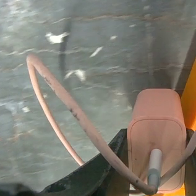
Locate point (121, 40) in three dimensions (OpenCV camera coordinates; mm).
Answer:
(14, -33, 156)

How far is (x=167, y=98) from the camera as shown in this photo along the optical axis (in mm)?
140

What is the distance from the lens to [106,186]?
0.262 feet

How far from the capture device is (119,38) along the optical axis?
156 millimetres

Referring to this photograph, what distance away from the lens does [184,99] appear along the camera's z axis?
0.535 feet

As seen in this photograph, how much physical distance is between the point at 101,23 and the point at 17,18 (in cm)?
4.3

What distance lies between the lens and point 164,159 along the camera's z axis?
4.74 inches

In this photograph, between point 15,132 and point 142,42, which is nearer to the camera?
point 142,42

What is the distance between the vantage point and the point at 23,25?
0.15 m

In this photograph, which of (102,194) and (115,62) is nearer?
(102,194)

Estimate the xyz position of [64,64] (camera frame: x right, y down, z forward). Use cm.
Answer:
(-1.8, -1.9, 16.5)

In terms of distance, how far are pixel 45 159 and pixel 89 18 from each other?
0.11 metres

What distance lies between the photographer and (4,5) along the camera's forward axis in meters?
0.15

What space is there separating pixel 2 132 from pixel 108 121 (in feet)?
0.22

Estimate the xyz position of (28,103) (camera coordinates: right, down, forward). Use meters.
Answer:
(-0.041, 0.004, 0.179)

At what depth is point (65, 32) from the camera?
0.510 feet

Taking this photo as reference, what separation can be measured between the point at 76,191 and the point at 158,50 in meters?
0.11

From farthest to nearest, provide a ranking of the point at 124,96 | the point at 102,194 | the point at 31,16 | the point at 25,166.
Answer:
the point at 25,166
the point at 124,96
the point at 31,16
the point at 102,194

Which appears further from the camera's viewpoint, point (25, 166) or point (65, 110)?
point (25, 166)

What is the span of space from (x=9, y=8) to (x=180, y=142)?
110 mm

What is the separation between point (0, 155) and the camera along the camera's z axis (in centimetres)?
20.1

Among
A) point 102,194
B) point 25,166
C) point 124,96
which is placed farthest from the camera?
point 25,166

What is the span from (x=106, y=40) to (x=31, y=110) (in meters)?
0.07
